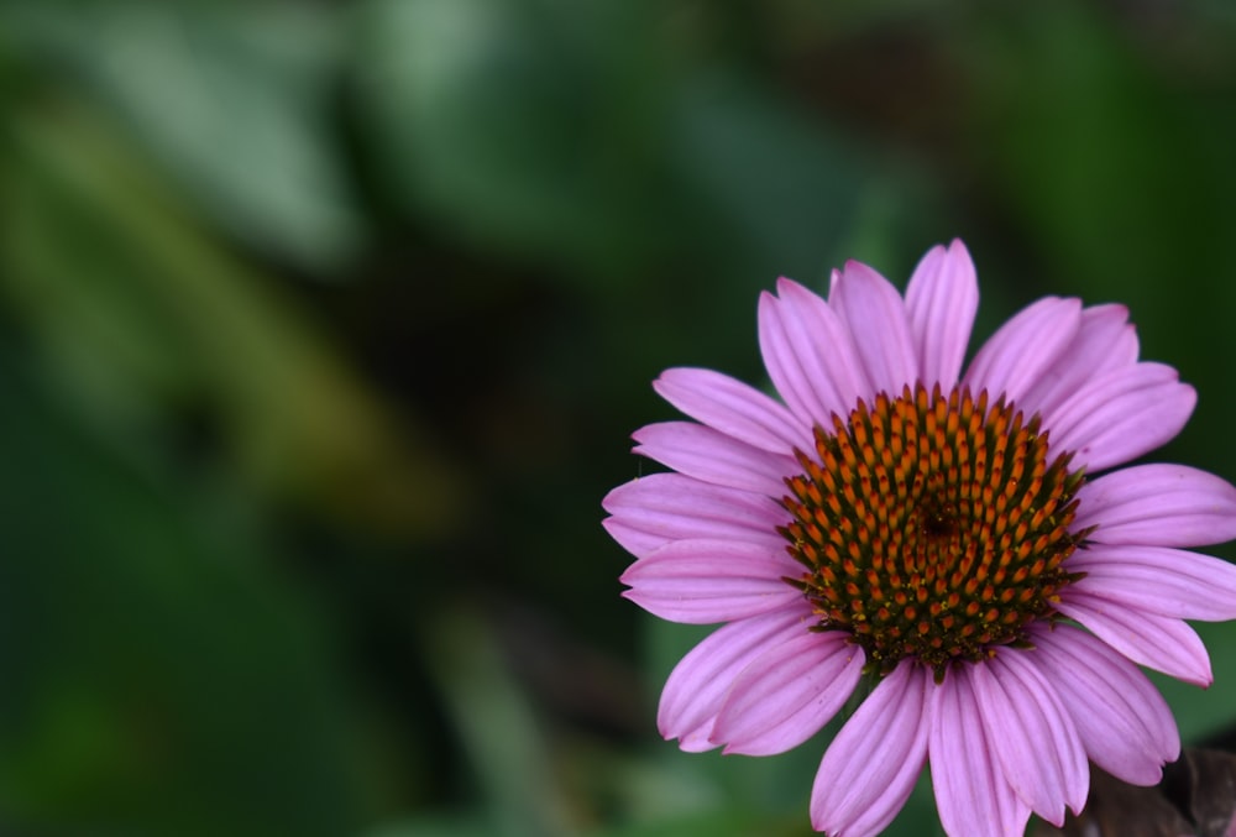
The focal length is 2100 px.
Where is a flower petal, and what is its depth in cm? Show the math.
Pixel: (711, 581)
Opposite edges: (624, 584), (801, 574)
Span in pixels = √((801 - 624)² + (584 - 574)²) = 177 px
Real span ≈ 1.9 cm
Depth = focal length · real span / span in pixels = 2100 · 1.9 / 177 = 22.5 cm
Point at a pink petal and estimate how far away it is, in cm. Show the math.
Pixel: (687, 513)
Opposite edges: (601, 503), (786, 516)
Span in pixels = √((786 - 601)² + (516 - 503)²) = 185 px
Real span ≈ 2.0 cm
Depth = focal length · real span / span in pixels = 2100 · 2.0 / 185 = 22.7 cm
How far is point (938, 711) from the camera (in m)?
0.219
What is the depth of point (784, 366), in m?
0.239
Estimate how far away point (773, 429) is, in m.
0.240
